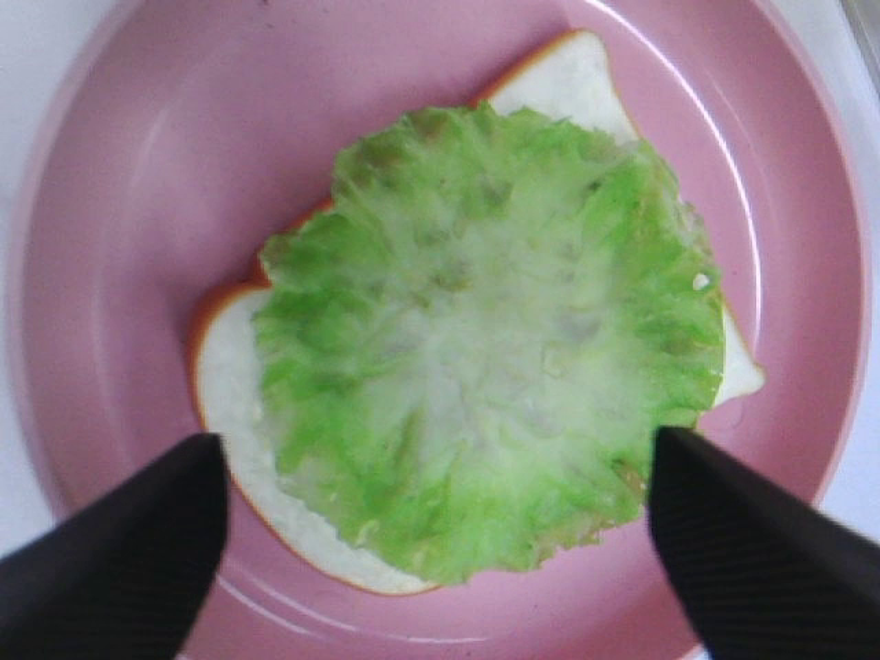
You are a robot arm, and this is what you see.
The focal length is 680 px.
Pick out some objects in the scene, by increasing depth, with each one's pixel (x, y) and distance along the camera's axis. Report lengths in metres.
- pink plate: [187, 134], 0.156 m
- white bread slice: [569, 77], 0.162 m
- green lettuce leaf: [473, 359], 0.164 m

